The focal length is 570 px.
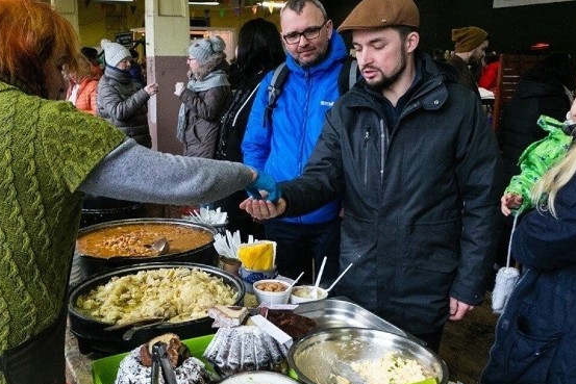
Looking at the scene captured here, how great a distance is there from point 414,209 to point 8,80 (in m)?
1.52

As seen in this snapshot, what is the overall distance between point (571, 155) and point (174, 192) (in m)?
1.15

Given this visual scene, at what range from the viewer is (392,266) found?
2.32 m

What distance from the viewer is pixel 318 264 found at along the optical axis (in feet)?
10.3

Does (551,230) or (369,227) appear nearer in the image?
(551,230)

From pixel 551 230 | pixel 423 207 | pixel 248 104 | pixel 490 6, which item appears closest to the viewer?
pixel 551 230

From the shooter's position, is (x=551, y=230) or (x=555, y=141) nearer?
(x=551, y=230)

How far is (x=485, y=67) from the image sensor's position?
838 cm

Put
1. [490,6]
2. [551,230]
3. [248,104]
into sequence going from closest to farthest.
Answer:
[551,230] < [248,104] < [490,6]

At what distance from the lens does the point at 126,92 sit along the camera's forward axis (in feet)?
19.6

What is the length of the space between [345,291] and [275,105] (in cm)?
122

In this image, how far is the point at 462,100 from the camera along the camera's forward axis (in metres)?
2.29

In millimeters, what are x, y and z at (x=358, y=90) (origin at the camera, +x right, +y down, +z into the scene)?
(288, -418, 2396)

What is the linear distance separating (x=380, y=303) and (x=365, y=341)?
2.63 feet

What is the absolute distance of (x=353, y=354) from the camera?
1.57m

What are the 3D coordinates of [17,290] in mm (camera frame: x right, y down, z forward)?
(-640, 233, 1291)

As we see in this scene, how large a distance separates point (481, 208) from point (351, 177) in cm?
52

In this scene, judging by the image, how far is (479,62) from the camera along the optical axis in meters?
6.40

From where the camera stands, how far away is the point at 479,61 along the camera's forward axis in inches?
251

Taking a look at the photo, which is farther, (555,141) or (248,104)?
(248,104)

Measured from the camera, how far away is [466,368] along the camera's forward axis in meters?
3.96

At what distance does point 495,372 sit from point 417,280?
0.50 meters

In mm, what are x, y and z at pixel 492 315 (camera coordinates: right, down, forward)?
(1710, 1047, 4872)
